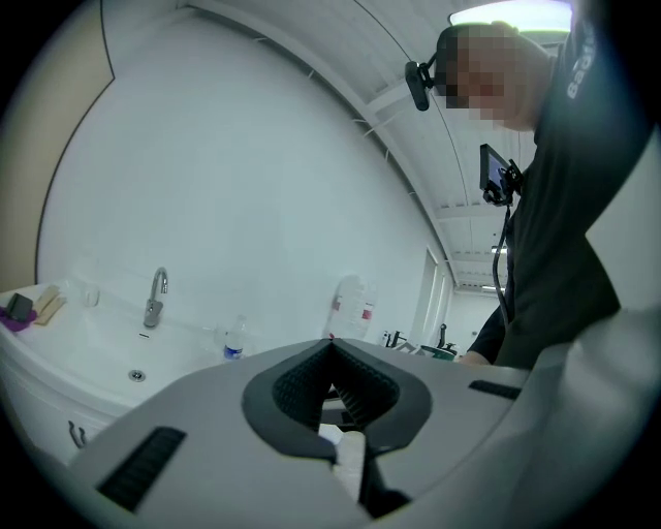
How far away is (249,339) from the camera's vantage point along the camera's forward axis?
724 millimetres

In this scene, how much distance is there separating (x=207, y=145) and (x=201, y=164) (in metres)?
0.116

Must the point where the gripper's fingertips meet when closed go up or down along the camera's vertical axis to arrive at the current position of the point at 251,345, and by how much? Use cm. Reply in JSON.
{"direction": "down", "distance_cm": 34.8}

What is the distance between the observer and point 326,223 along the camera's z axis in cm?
103.6

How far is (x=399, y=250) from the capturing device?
173.5cm

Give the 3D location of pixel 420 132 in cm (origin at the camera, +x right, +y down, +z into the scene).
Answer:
(97.4, -143.3, 124.6)

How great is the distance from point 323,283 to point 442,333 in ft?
14.561

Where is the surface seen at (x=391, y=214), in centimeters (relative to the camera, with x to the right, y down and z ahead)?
(67.2, -55.6, 160.6)

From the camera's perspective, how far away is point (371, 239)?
136.3 cm

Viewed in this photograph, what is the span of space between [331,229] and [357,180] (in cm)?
55.9

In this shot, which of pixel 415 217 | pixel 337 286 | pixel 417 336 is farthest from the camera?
pixel 417 336

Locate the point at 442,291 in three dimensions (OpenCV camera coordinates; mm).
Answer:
(2955, 715, 3586)

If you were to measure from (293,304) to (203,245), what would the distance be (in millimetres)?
571

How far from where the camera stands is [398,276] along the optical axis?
5.717 feet

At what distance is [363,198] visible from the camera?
1274 mm

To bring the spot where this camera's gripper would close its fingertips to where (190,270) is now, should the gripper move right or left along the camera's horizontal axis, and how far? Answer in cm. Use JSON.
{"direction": "left", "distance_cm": 62.9}

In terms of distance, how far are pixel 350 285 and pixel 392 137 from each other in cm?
168.1

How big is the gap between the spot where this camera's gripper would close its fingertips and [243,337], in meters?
0.524

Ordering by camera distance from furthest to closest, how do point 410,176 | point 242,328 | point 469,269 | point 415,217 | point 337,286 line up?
point 469,269
point 415,217
point 410,176
point 337,286
point 242,328

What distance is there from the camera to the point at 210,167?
0.566 metres

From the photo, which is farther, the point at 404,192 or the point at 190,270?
the point at 404,192

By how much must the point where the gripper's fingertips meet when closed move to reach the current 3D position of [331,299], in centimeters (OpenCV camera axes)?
(-0.6, 19.0, 97.8)

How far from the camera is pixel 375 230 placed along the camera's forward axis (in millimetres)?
1401

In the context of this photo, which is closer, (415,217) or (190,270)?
(190,270)

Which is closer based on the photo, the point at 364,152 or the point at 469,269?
the point at 364,152

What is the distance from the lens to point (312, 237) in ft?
3.165

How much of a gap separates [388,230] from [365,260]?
514mm
